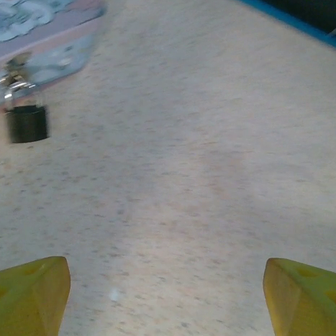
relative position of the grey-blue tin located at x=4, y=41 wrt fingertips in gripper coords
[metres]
0.106 meters left, 0.066 meters up, 0.128 meters forward
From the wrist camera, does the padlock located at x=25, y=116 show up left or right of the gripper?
Left
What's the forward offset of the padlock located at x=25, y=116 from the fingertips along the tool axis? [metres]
0.146 meters
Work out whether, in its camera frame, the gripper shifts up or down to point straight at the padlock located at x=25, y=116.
Up
